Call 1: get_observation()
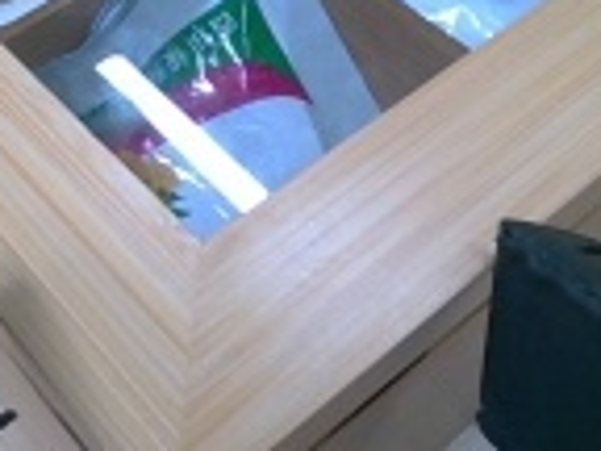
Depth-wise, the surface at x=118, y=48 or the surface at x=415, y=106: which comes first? surface at x=415, y=106
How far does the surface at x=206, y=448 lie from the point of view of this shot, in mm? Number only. 93
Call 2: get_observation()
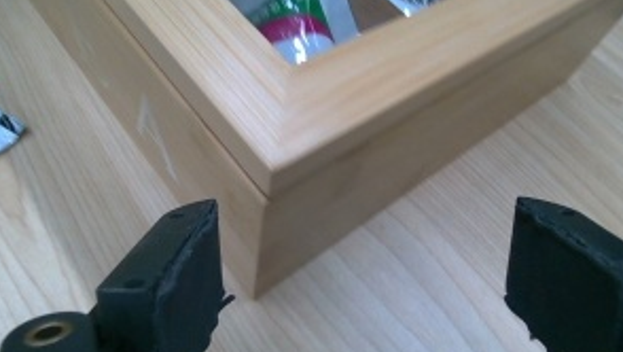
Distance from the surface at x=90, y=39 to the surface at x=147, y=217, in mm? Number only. 70
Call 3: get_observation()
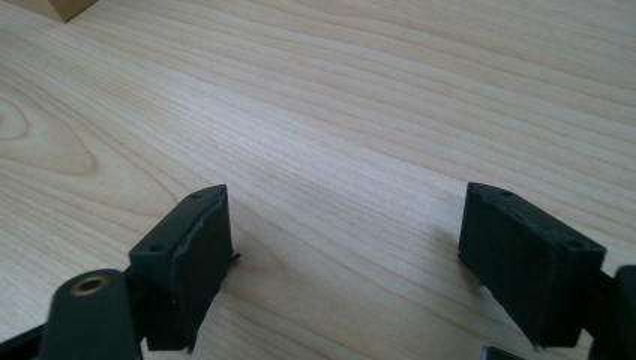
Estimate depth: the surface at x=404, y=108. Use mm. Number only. 133
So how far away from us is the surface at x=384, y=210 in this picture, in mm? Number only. 111
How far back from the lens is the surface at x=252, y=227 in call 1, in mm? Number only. 108
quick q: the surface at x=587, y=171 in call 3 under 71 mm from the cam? No
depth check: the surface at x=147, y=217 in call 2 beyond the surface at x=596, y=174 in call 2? No
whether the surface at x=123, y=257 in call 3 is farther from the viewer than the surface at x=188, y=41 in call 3 No
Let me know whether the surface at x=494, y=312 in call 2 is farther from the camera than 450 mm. No
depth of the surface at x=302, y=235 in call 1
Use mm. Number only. 108
